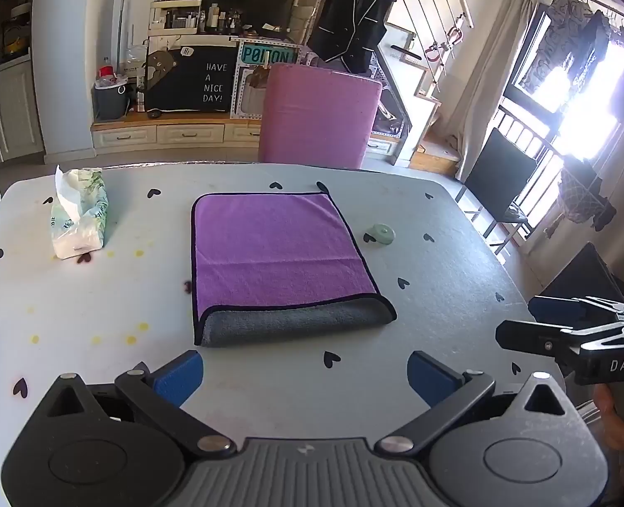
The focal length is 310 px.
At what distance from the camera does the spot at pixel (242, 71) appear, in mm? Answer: It's roughly 1759 millimeters from the lens.
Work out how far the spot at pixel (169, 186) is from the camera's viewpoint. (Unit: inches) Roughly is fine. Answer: Maybe 23 inches.
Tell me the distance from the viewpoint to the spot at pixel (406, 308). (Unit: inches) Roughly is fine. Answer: It's about 20 inches away.
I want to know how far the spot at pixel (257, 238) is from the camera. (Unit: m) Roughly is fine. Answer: Its depth is about 0.54 meters.
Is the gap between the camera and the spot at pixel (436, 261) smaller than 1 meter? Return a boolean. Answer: True
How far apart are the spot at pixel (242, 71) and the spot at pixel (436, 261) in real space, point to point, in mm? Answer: Straight line: 1816 millimeters.
